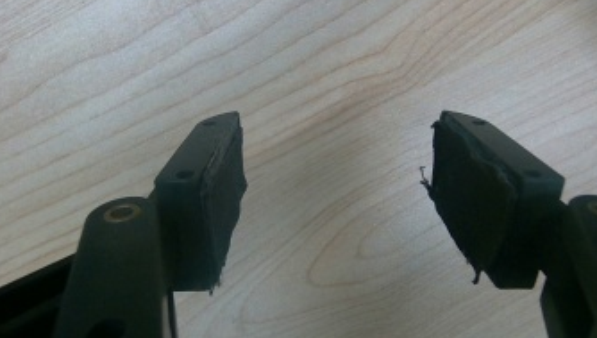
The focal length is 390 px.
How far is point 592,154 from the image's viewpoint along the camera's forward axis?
0.144 meters

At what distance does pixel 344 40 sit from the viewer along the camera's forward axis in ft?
0.469

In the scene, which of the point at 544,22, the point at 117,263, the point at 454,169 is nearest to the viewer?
the point at 117,263

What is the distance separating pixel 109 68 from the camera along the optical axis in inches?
5.76

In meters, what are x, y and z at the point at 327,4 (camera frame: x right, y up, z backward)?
(0.011, 0.061, -0.142)

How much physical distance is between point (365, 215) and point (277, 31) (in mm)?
77

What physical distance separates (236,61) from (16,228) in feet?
0.347

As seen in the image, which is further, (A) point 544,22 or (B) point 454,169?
(A) point 544,22

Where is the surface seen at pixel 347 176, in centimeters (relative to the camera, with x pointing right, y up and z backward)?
(1.9, -0.3, -14.7)

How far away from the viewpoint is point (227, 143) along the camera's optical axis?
9.7 centimetres

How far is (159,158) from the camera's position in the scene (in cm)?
14.9

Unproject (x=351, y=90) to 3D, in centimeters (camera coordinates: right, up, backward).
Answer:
(2.0, 3.0, -14.4)

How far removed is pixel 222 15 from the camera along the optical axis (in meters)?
0.143

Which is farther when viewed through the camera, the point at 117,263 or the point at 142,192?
the point at 142,192

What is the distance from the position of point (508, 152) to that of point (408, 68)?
71mm

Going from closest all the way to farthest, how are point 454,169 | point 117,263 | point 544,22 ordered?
1. point 117,263
2. point 454,169
3. point 544,22

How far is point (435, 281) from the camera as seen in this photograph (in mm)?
150

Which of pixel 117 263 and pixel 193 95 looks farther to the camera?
pixel 193 95

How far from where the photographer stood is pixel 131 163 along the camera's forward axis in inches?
5.88

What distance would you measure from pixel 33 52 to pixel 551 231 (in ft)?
0.572

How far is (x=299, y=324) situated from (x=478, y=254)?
88mm

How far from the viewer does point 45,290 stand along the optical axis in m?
0.074

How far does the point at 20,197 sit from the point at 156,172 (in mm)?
53
